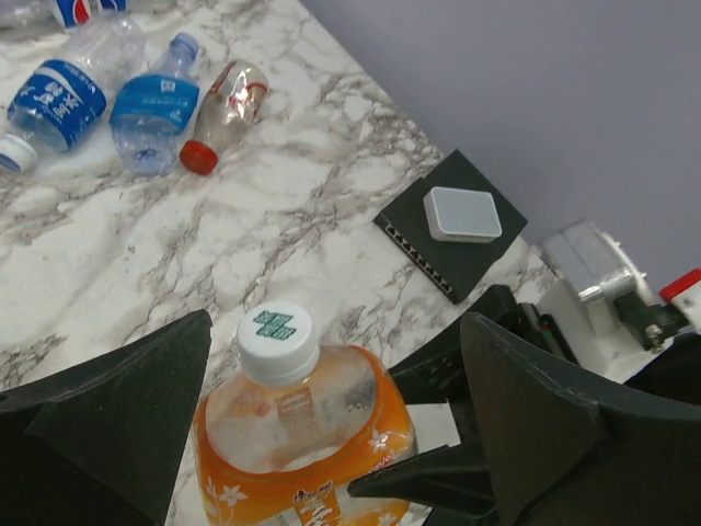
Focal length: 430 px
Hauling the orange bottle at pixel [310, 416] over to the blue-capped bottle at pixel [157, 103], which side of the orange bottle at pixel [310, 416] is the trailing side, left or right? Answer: Right
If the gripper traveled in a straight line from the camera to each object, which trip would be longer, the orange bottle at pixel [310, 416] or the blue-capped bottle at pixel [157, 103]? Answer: The blue-capped bottle
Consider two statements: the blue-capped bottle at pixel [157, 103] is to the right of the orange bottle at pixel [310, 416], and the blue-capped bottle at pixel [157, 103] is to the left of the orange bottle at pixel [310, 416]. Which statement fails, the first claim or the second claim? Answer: The first claim
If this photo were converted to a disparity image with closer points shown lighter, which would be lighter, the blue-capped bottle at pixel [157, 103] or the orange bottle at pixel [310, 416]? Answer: The orange bottle
